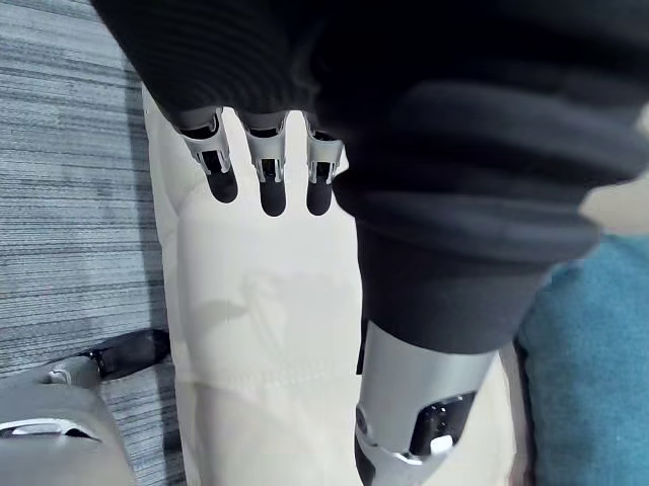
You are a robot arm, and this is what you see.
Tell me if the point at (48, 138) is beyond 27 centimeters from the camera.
yes
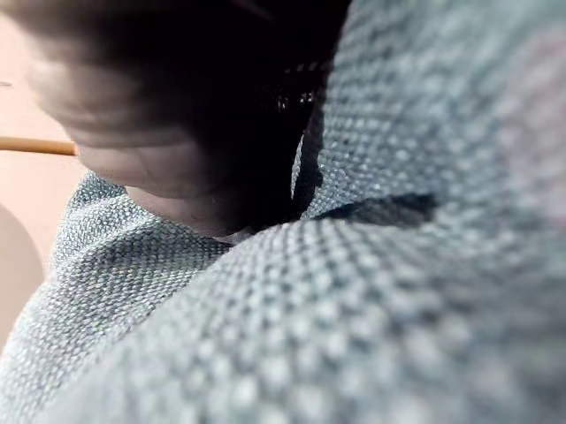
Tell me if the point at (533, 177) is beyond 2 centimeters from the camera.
yes
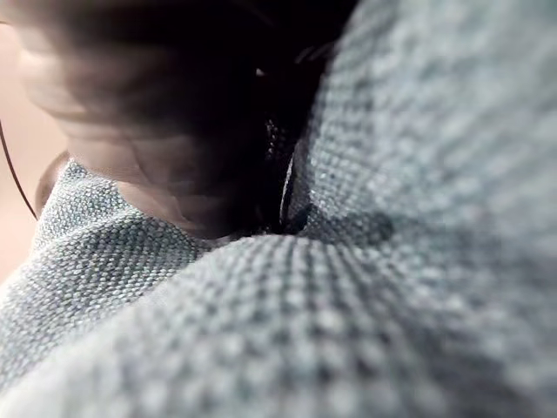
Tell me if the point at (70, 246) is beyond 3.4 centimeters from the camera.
yes
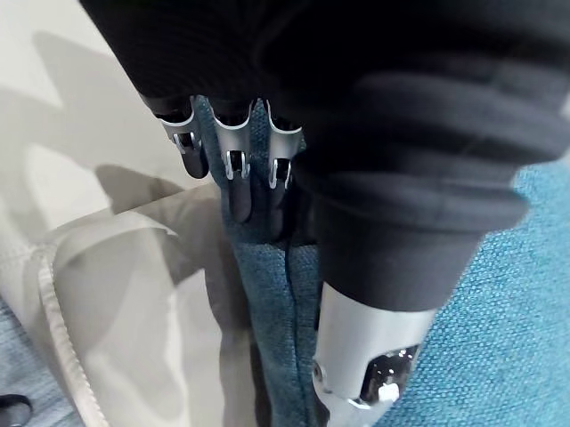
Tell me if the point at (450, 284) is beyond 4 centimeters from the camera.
yes
